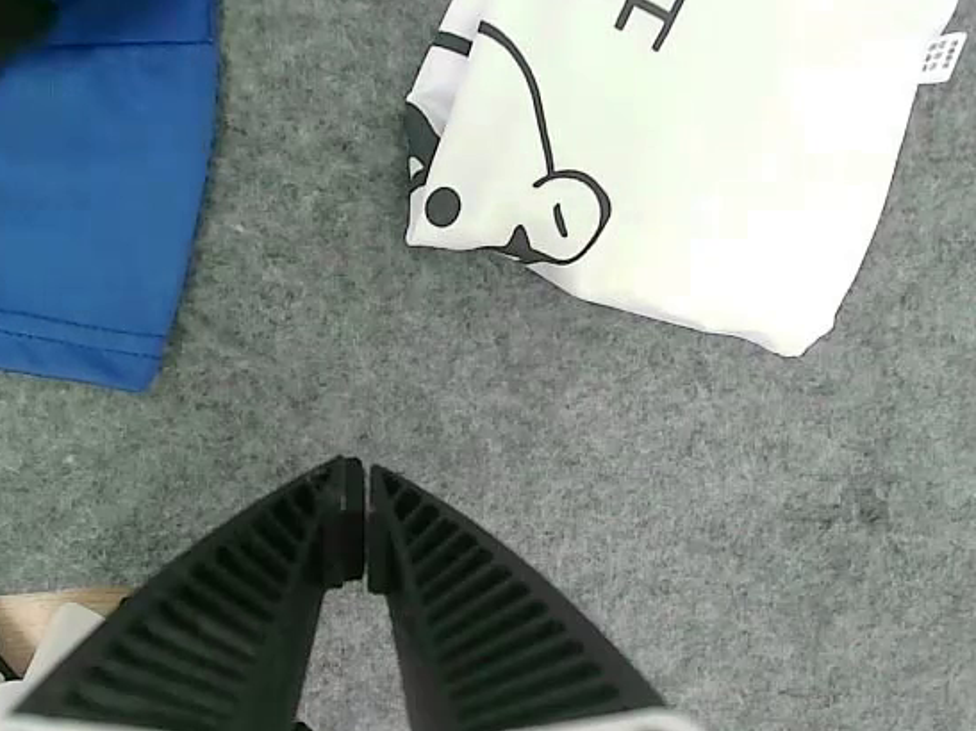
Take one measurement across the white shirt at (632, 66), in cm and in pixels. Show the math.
Actual span: about 14.0 cm
Edges: (448, 8), (897, 150)
Span in pixels = sqrt((897 - 448)^2 + (150 - 8)^2) = 471 px
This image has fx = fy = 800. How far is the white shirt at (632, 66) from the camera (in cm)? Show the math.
Depth = focal length * actual span / span in pixels = 800 * 14.0 / 471 = 23.8 cm
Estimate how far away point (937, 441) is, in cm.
30.3
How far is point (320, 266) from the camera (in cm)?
24.7
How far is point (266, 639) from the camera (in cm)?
9.3
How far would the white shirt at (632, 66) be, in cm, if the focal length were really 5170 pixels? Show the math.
Depth = focal length * actual span / span in pixels = 5170 * 14.0 / 471 = 153.7 cm
